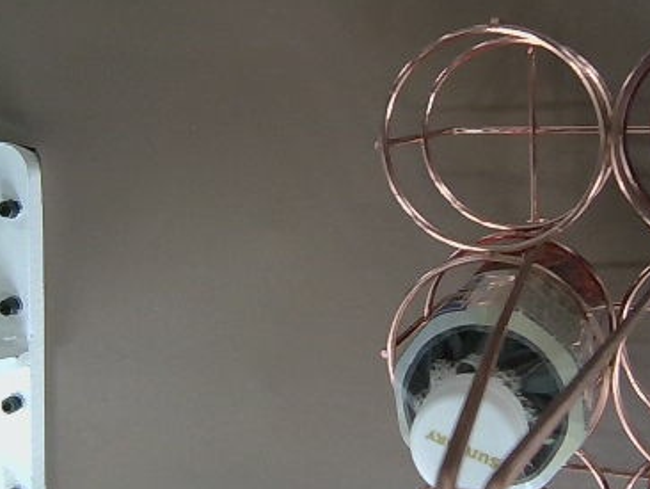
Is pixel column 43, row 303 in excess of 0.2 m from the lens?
yep
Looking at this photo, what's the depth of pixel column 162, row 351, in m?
approx. 0.517 m
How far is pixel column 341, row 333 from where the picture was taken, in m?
approx. 0.484 m
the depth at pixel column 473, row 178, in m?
approx. 0.451 m
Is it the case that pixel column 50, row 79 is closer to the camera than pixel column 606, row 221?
nope
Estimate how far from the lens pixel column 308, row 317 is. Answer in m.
approx. 0.488 m
